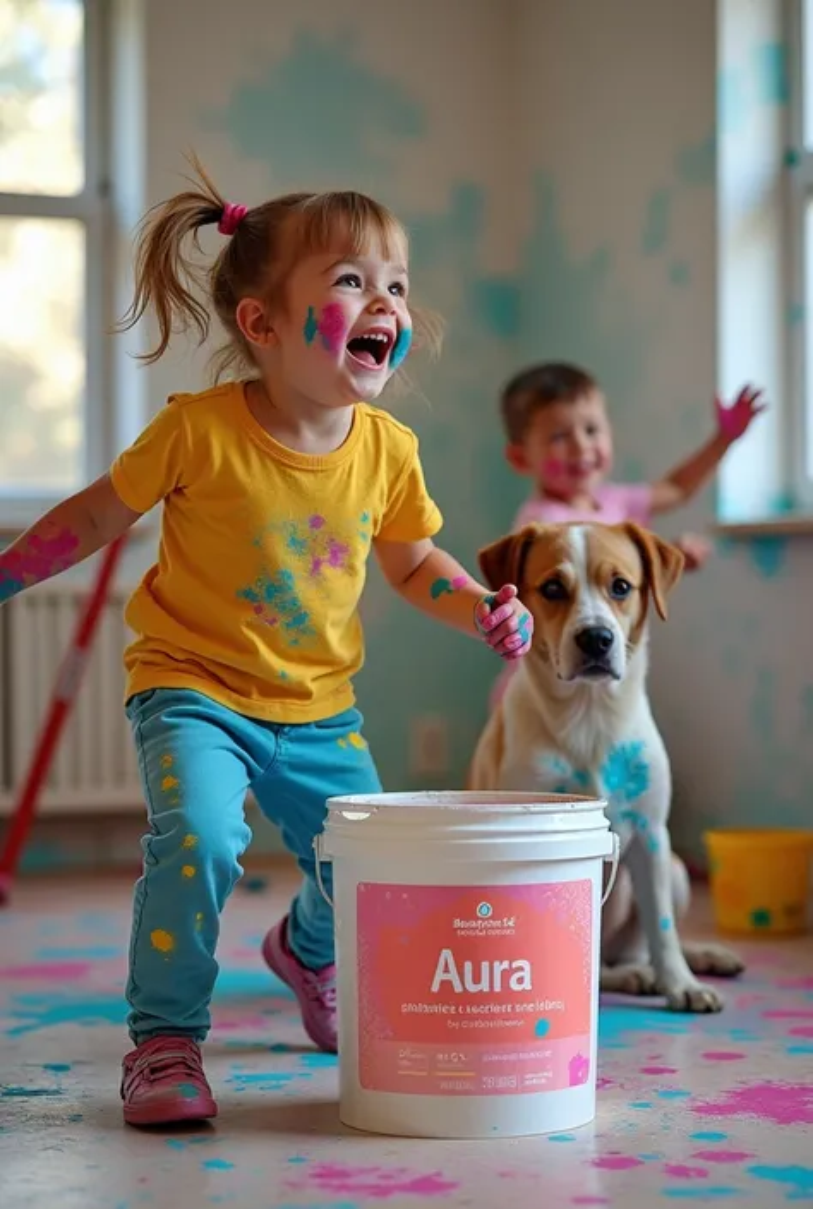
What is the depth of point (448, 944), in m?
1.598
